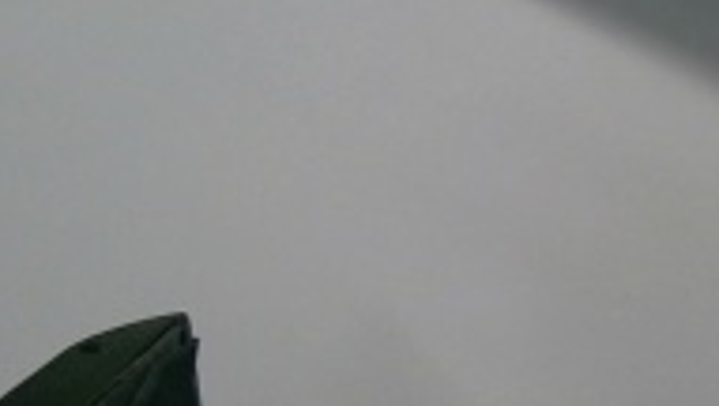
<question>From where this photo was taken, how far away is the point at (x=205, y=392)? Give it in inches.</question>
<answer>~6.7 inches</answer>
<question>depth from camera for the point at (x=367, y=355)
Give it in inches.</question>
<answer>~6.5 inches</answer>
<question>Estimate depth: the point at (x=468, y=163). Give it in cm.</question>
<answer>~19.5 centimeters</answer>
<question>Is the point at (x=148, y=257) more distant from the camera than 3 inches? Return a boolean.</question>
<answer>True</answer>
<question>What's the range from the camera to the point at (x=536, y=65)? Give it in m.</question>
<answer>~0.212 meters</answer>
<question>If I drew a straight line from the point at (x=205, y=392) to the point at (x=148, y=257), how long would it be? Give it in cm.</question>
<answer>~4.2 centimeters</answer>
